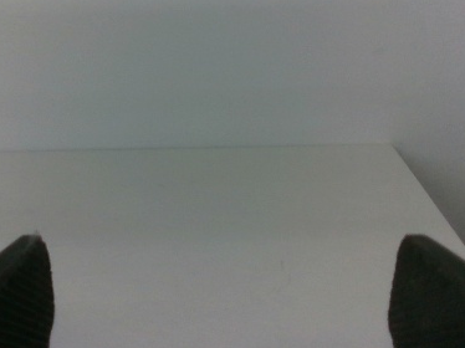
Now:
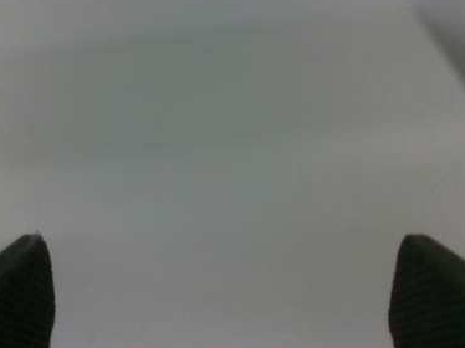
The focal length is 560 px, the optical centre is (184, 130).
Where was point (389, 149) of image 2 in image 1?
[365, 251]
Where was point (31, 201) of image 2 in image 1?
hidden
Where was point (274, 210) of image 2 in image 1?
[253, 294]
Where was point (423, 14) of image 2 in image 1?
[400, 149]
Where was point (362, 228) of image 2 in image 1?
[337, 314]
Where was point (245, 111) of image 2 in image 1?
[233, 211]
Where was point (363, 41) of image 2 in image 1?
[345, 164]
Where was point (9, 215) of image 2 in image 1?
out of view
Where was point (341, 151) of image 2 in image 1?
[320, 249]
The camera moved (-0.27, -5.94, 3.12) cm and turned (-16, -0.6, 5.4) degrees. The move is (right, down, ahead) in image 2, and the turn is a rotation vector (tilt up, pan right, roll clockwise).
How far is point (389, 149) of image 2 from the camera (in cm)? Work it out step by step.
In image 1: (365, 251)
Lens distortion: small
Without the rotation = (365, 251) rotated by (16, 0.6, -5.4) degrees = (372, 76)
Shift in y = 76 - 149 = -73 px
Pixels from centre = 76 - 130 = -54 px
Depth = (focal length · move down - pixels from centre · move ahead) / shift = (560 · (-5.94) - (-54) · 3.12) / (-73) = (-3326.4 - (-168.48)) / (-73) = -3157.92 / (-73) = 43.3 cm
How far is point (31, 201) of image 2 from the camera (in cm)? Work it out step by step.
In image 1: hidden, so can't triangulate
Estimated depth ≈ 43.2 cm
